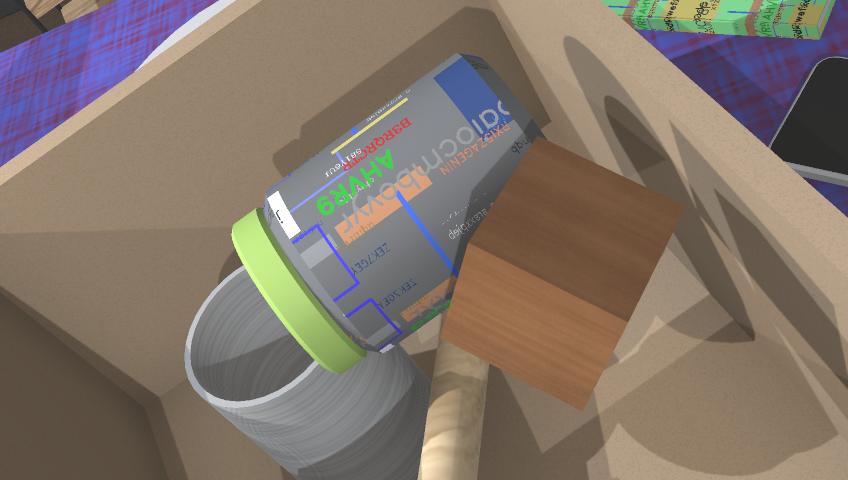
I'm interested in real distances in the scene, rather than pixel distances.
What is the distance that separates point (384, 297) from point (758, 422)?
0.179 metres

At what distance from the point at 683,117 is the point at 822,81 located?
22.6 centimetres

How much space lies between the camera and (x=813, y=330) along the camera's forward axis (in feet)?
1.311

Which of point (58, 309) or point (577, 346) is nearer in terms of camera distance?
point (577, 346)

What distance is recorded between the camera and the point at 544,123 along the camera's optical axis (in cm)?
64.3

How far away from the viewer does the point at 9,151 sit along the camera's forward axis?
2.847ft

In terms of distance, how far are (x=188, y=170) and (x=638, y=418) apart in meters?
0.242

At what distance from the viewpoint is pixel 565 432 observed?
20.77 inches

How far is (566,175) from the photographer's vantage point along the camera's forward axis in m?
0.374

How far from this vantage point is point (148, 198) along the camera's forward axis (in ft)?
1.859

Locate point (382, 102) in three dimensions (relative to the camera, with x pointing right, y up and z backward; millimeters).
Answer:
(-21, 69, -589)

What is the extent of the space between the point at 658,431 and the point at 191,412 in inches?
10.18

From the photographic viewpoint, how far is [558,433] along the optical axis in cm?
52.9

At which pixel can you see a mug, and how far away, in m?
(314, 408), 0.487 m

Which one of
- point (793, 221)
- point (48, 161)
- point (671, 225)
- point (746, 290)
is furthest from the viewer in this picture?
point (48, 161)

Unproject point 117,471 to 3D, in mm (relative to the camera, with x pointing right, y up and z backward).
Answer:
(-145, -109, -554)

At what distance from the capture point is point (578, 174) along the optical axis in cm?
37.5

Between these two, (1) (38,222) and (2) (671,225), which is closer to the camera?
(2) (671,225)

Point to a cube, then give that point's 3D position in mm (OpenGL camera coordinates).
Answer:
[558,271], at (40, -9, -350)
